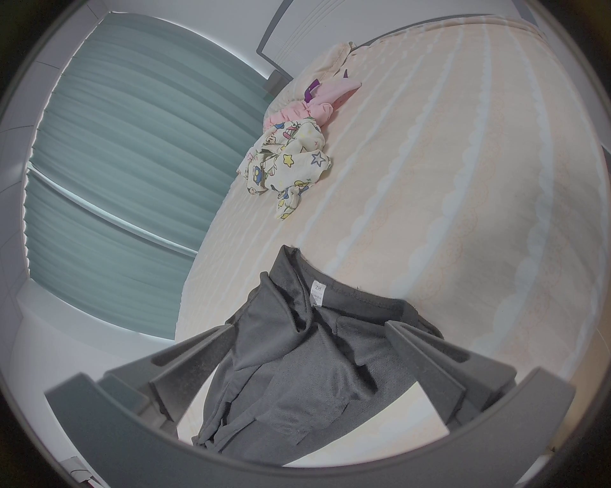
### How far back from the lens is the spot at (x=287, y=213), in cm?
29.1 centimeters

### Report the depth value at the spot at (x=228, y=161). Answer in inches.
52.6 inches

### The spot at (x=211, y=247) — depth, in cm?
78.5 centimeters

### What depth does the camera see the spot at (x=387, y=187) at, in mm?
167 millimeters

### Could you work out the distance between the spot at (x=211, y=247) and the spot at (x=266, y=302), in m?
0.716 meters

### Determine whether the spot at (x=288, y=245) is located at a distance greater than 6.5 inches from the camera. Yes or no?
Yes

